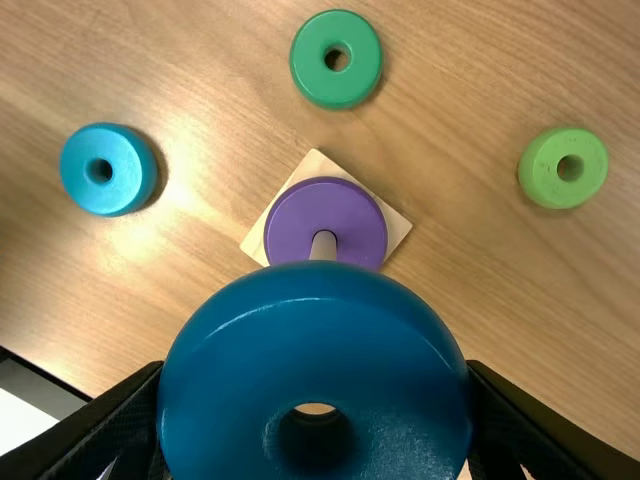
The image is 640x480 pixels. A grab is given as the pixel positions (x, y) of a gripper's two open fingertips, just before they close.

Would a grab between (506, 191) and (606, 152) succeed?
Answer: Yes

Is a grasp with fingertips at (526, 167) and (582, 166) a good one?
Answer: No

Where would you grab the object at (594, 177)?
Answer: [[546, 221], [561, 111]]

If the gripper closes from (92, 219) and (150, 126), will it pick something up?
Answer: Yes

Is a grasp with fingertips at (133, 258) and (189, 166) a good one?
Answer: No

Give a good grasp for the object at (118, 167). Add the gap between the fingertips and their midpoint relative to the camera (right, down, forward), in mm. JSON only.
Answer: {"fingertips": [[106, 107], [122, 229]], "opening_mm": 84, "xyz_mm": [-138, -50, 267]}

